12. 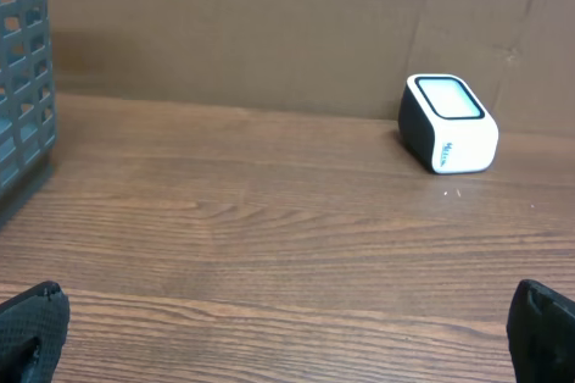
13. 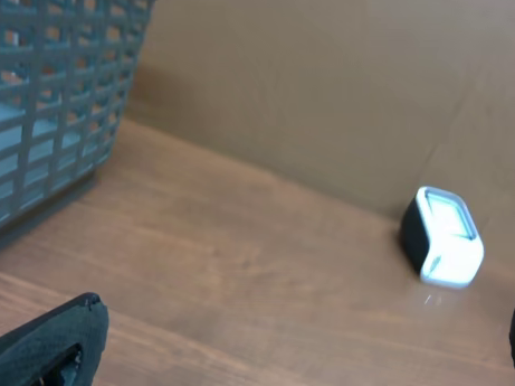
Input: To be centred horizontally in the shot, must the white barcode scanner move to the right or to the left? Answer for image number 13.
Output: left
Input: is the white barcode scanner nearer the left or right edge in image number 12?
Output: right
